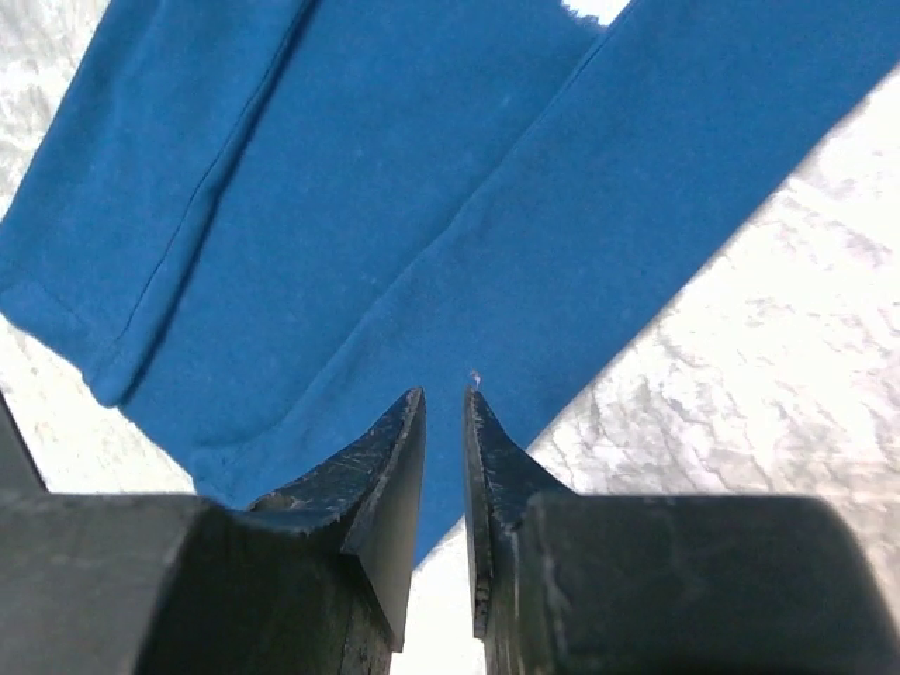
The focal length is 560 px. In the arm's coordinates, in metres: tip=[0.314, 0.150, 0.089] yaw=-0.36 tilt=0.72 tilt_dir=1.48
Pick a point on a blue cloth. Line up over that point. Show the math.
Blue cloth: at (291, 211)
Where the gripper would land: (493, 346)
Error right in the image ≈ -0.086 m
Error up in the image ≈ 0.054 m
Image right, in the arm's axes = (cos(yaw), sin(yaw)) = (cos(-0.36), sin(-0.36)) = (0.936, -0.352)
Image up, in the arm's axes = (-sin(yaw), cos(yaw)) = (0.352, 0.936)
Move = error right × image right + error up × image up = -0.086 × (0.936, -0.352) + 0.054 × (0.352, 0.936) = (-0.061, 0.081) m
Goal = tip + move = (0.314, 0.150) + (-0.061, 0.081) = (0.253, 0.231) m
Distance to move = √((-0.061)² + 0.081²) = 0.101 m
Lined up to begin with (within 0.02 m)? 0.101 ≥ 0.02, so no
